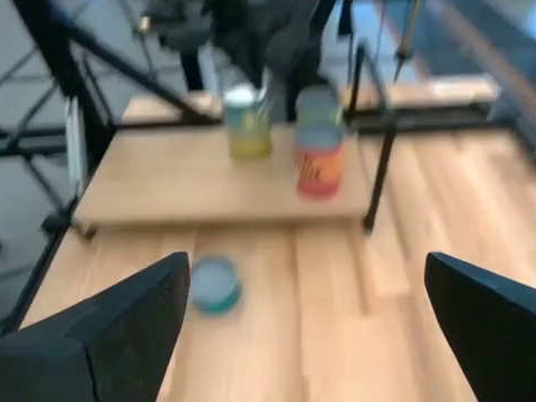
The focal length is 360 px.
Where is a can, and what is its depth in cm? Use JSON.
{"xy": [248, 123], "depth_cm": 51.4}
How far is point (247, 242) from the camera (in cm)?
50.0
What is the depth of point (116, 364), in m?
0.067
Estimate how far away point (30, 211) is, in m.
1.722
